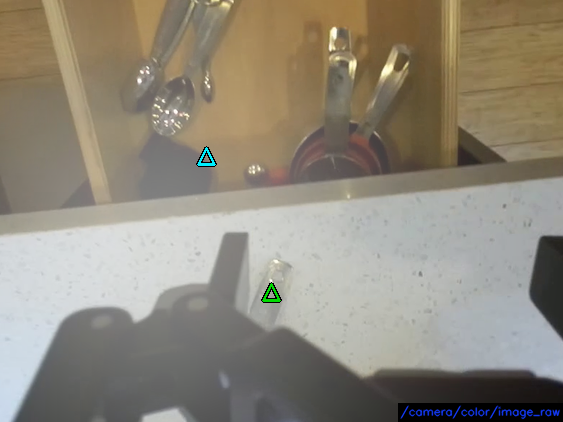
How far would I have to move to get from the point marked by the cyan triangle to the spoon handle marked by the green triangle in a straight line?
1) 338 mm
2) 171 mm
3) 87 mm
2)

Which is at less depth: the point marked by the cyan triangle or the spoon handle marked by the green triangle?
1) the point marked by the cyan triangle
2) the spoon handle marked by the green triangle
2)

